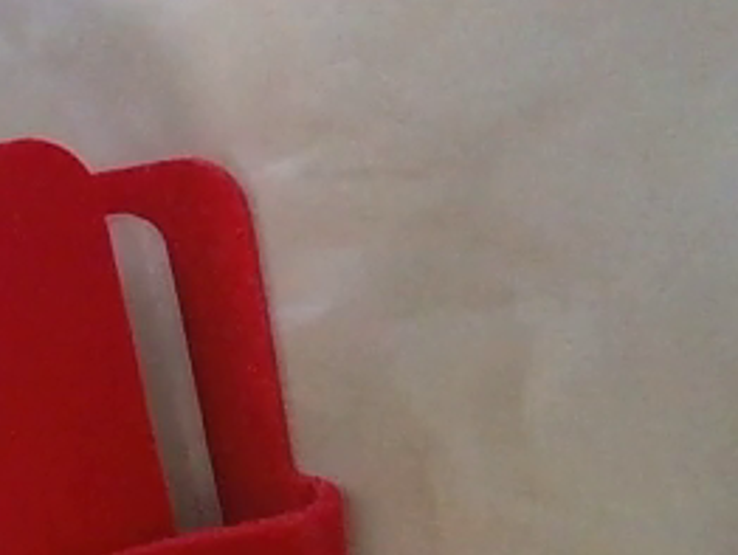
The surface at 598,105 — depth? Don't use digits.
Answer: three inches
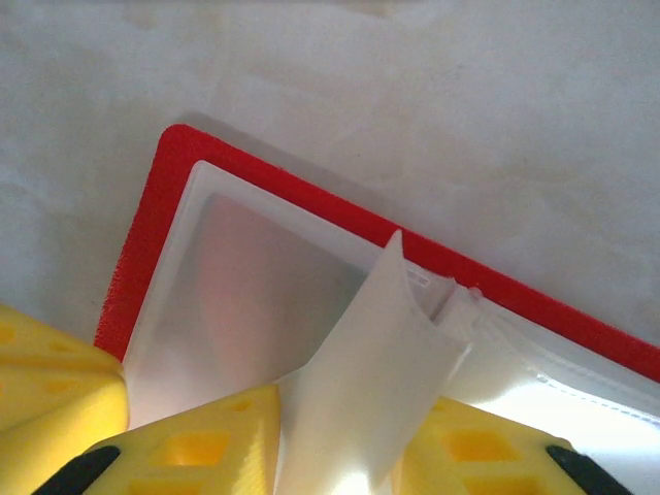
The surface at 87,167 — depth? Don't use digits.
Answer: four inches
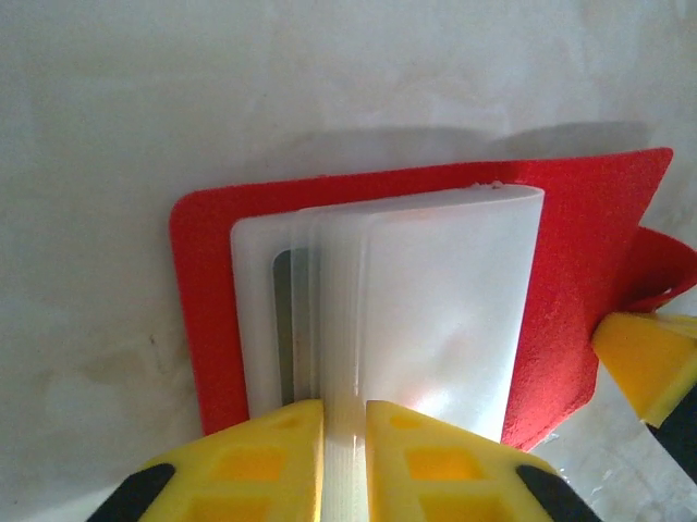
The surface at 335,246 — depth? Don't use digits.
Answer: three inches
